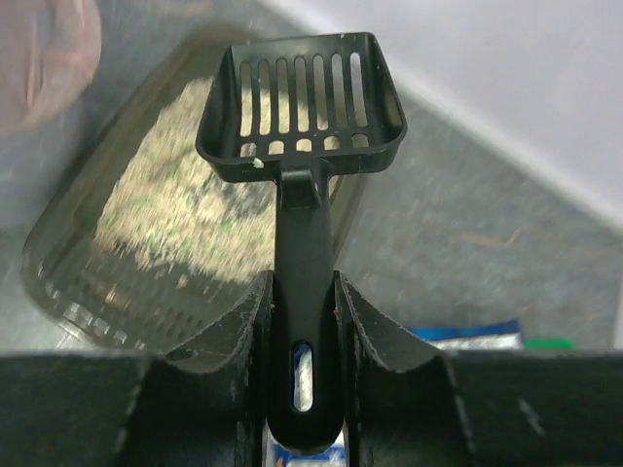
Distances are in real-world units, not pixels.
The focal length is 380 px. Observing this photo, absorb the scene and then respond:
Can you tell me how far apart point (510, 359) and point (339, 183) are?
46.1cm

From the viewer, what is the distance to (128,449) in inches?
1.31

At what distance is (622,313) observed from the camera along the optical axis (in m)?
0.584

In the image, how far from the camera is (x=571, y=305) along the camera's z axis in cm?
56.0

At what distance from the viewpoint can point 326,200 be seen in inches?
6.06

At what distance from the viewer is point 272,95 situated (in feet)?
0.745

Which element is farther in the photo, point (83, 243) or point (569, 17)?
point (569, 17)

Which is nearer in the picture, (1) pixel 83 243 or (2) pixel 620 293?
(1) pixel 83 243

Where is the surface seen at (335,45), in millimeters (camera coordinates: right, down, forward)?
(16, -116, 232)

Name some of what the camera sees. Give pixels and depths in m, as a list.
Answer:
- black slotted scoop (302, 107): 0.231 m

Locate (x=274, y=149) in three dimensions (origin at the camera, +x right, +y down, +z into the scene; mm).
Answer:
(-19, -47, 213)

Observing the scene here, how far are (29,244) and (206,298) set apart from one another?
17.0 centimetres

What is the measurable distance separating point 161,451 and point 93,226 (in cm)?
42.3

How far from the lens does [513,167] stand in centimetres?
60.2

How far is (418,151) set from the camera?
55.7 cm

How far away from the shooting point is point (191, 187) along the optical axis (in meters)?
0.443

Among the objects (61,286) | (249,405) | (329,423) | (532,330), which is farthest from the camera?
(532,330)

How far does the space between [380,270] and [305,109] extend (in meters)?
0.299
